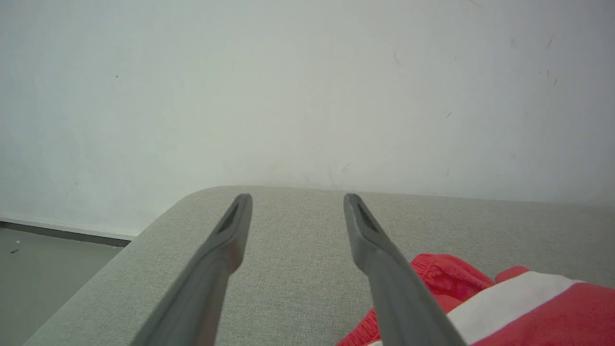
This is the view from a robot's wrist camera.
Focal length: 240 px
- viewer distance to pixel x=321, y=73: 47.4cm
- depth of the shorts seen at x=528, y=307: 15.9cm
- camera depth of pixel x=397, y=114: 49.0cm
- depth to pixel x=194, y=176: 66.3cm
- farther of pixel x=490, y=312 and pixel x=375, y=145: Pixel x=375, y=145
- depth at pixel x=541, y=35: 38.4cm
